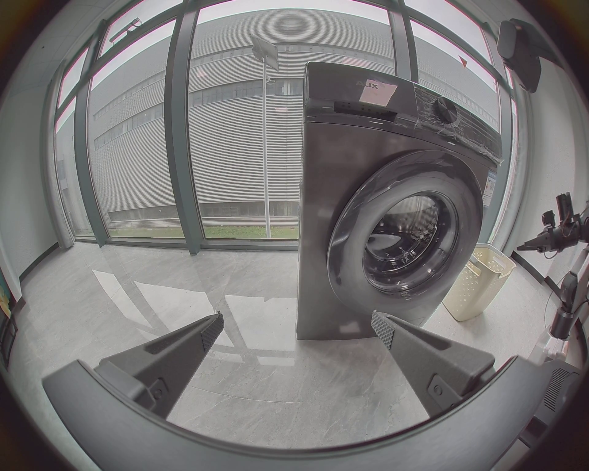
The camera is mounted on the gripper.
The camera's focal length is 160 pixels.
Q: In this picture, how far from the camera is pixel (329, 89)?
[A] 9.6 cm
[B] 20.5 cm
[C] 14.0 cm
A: B
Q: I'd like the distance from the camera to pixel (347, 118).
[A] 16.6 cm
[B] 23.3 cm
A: B
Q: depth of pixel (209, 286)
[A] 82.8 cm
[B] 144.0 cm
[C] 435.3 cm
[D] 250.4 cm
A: A
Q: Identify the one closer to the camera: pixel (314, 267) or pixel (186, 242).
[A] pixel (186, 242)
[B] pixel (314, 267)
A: B
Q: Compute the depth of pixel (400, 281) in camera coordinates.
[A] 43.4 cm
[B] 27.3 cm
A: A
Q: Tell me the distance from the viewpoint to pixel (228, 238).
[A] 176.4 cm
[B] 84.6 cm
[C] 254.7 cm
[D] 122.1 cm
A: D
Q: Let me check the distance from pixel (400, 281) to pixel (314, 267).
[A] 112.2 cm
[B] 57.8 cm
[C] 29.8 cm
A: C
